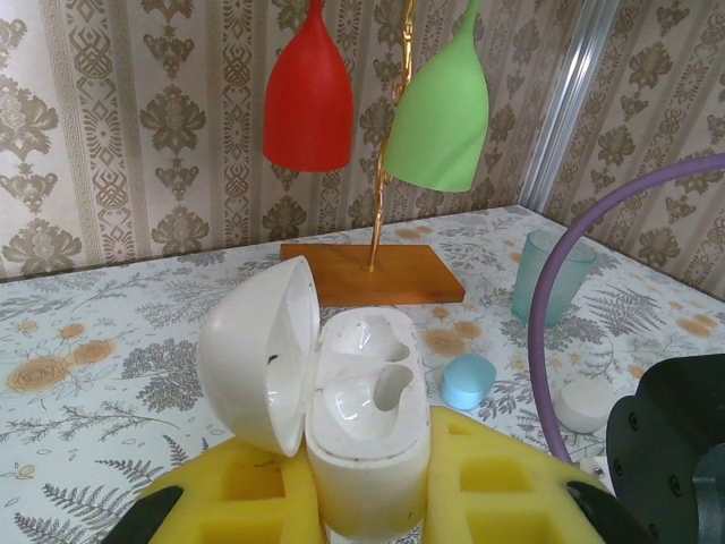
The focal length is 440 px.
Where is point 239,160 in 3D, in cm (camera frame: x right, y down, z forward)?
(-15.7, -13.9, 54.7)

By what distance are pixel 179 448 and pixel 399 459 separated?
30.5cm

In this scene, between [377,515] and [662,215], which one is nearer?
[377,515]

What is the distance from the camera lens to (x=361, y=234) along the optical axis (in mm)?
681

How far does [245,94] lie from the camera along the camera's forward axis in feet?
1.68

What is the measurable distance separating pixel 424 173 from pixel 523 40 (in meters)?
0.53

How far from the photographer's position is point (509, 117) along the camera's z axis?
2.617 feet

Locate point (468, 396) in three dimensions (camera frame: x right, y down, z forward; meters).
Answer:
(0.087, 0.106, 0.377)

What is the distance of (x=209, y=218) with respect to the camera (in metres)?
0.56

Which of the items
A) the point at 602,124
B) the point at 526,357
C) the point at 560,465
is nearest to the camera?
the point at 560,465

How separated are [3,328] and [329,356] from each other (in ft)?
1.46

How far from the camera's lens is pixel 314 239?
63.9cm

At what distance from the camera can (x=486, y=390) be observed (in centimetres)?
38.9

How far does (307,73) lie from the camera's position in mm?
352

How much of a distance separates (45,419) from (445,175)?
35.4 centimetres

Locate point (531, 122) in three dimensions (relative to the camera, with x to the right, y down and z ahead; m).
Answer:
(0.318, -0.287, 0.843)

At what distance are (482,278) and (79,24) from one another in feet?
1.73

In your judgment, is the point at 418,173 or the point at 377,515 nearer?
the point at 377,515

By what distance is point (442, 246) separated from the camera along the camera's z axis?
0.68m

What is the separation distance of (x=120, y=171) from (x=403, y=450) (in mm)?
512

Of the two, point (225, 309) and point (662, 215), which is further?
point (662, 215)

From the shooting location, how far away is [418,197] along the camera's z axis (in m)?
0.76

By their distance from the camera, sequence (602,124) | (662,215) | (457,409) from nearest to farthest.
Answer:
1. (457,409)
2. (662,215)
3. (602,124)
